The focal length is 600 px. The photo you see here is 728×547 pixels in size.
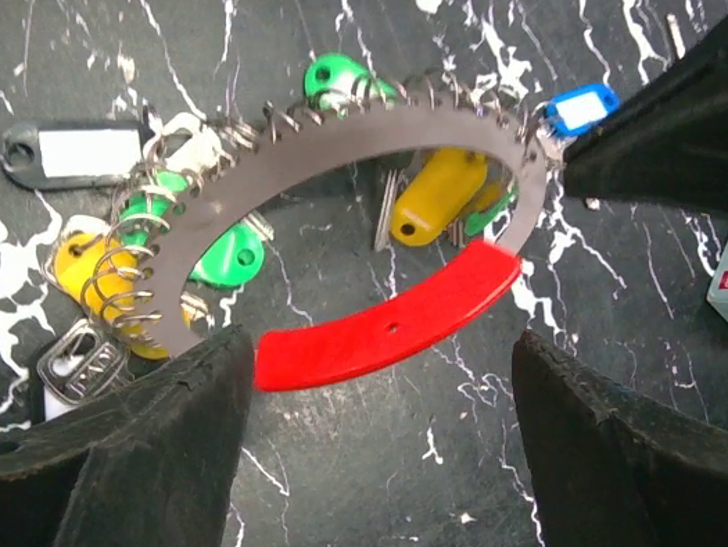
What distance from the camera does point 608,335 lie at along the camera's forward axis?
0.293 meters

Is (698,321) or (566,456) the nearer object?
(566,456)

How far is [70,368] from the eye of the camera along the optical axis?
19.4cm

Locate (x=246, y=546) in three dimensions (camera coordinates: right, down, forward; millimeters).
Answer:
(-41, 96, 213)

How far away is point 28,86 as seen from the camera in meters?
0.194

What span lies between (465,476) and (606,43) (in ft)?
0.753

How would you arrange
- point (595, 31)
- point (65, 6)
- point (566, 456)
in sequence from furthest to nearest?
point (595, 31) → point (65, 6) → point (566, 456)

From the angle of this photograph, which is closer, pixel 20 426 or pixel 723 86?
pixel 723 86

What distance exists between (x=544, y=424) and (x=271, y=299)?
12.9cm

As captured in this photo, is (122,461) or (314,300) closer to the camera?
(122,461)

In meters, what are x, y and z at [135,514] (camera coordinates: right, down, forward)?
(-0.031, 0.033, 0.083)

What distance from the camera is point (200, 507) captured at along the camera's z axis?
109 millimetres

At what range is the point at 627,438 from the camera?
0.257 feet

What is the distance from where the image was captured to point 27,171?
0.191m

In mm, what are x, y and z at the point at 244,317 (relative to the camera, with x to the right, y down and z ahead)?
(-42, 16, 218)

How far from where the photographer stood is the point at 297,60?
23.3cm

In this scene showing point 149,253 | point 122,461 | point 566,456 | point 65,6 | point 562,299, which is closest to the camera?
point 122,461

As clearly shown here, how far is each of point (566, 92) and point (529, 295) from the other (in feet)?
0.341

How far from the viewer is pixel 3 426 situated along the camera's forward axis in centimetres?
18.6

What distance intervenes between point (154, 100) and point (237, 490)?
139mm

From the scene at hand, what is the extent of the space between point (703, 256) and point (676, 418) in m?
0.282

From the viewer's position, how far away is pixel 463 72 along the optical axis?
267mm

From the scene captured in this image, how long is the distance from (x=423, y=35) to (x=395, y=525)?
20.5 cm
